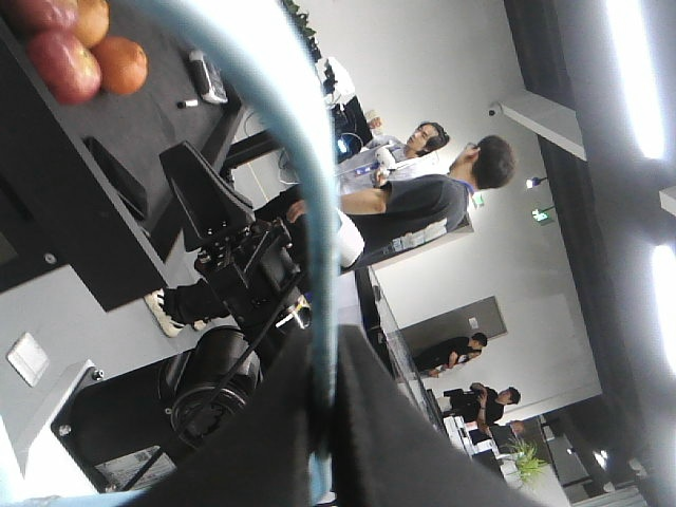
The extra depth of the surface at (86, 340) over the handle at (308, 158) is 67 inches.
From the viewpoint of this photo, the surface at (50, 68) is 27 inches away.
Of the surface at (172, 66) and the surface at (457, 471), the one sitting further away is the surface at (172, 66).
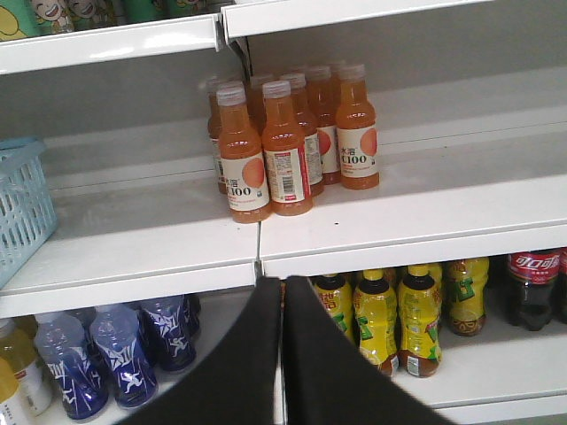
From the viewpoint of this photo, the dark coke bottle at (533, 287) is 30 inches away.
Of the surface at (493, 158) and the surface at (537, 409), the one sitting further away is the surface at (493, 158).
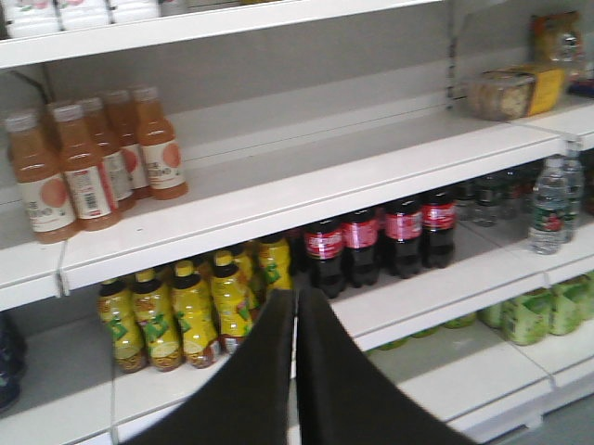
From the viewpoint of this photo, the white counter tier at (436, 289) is 39 inches away.
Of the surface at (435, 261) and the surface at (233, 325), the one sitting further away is the surface at (435, 261).
